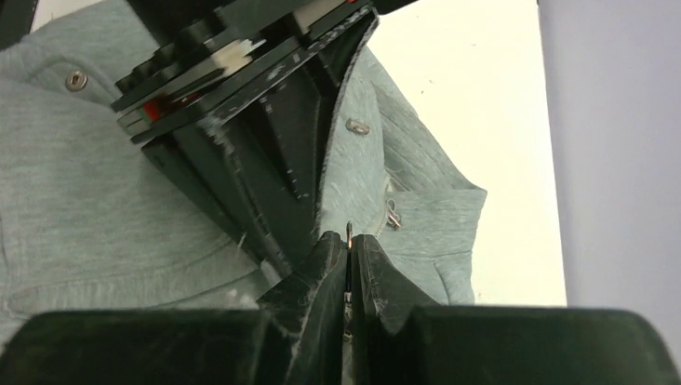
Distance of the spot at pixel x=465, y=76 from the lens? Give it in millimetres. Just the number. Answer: 582
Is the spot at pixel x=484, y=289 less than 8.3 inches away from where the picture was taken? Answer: no
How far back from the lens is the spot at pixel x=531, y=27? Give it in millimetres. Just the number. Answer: 719
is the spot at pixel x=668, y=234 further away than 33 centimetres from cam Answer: yes
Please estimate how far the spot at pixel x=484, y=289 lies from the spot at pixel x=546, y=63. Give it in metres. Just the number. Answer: 0.459
